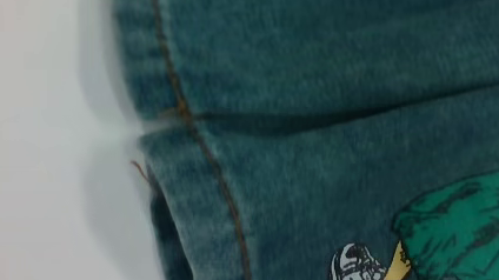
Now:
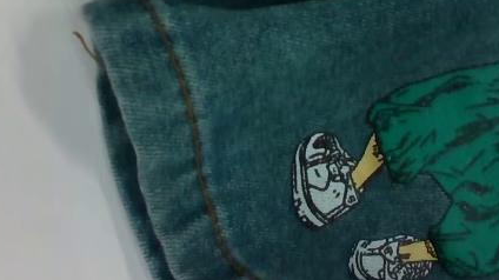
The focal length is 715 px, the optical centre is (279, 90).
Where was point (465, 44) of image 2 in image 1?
[473, 153]
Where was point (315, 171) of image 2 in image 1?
[350, 279]
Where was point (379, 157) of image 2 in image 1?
[407, 262]
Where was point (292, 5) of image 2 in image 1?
[320, 128]
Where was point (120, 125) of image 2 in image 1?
[175, 244]
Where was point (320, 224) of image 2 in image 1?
out of view
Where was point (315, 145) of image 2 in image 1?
[348, 255]
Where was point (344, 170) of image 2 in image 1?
[376, 276]
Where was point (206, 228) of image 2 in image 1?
out of view
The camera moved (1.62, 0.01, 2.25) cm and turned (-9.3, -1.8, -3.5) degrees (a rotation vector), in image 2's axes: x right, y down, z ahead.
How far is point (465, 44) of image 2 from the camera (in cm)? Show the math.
Same point in image 1: (473, 153)
Lens distortion: small
Without the rotation = (473, 153) rotated by (9.3, 1.8, 3.5) degrees = (496, 49)
Disparity in x = 496 - 465 = 31 px
Pixels from centre = 496 - 279 = 217 px
Depth = (focal length * move right - pixels from centre * move ahead) / disparity = (715 * 1.62 - 217 * 2.25) / 31 = (1158.3 - 488.25) / 31 = 670.05 / 31 = 21.6 cm
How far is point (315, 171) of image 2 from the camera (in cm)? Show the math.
Same point in image 1: (350, 279)
Lens distortion: small
Without the rotation = (350, 279) rotated by (9.3, 1.8, 3.5) degrees = (362, 164)
Disparity in x = 362 - 315 = 47 px
Pixels from centre = 362 - 279 = 83 px
Depth = (focal length * move right - pixels from centre * move ahead) / disparity = (715 * 1.62 - 83 * 2.25) / 47 = (1158.3 - 186.75) / 47 = 971.55 / 47 = 20.7 cm
